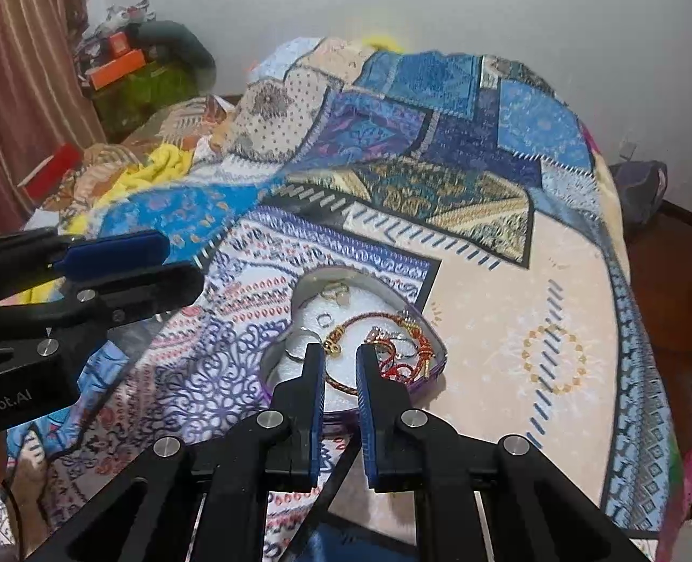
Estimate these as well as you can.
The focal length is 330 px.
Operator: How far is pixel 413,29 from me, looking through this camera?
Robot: 104.6cm
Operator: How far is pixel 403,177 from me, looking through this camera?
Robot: 29.7cm
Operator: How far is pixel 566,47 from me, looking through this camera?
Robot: 84.4cm
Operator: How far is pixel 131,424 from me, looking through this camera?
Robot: 17.2cm
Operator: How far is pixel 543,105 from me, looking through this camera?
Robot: 50.6cm
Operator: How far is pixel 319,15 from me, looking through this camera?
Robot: 109.1cm
